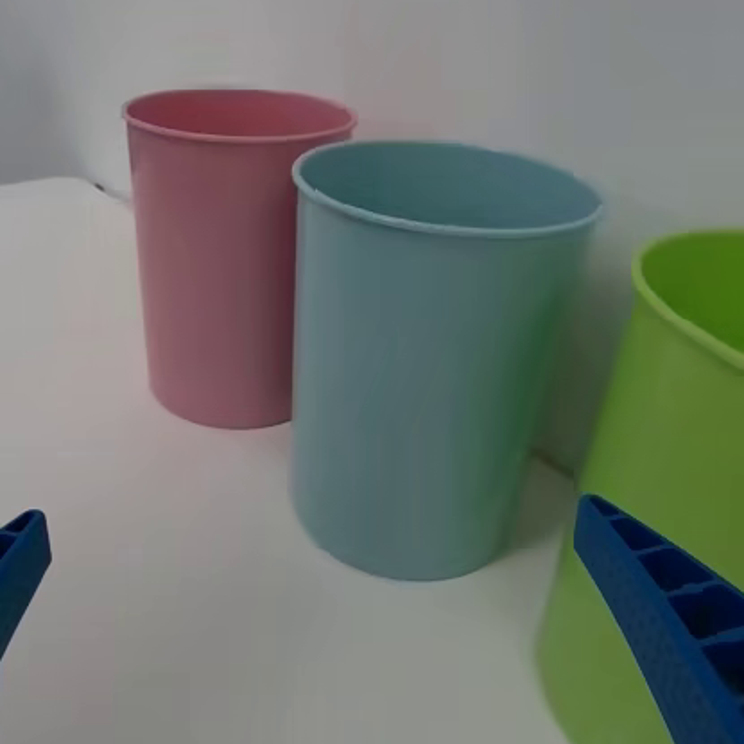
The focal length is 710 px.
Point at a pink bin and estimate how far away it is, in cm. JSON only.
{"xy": [212, 194], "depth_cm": 44.5}
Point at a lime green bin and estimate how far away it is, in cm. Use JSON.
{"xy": [673, 423], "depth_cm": 25.2}
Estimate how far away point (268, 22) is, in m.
0.638
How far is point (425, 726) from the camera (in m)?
0.340
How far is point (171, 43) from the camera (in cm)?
76.8
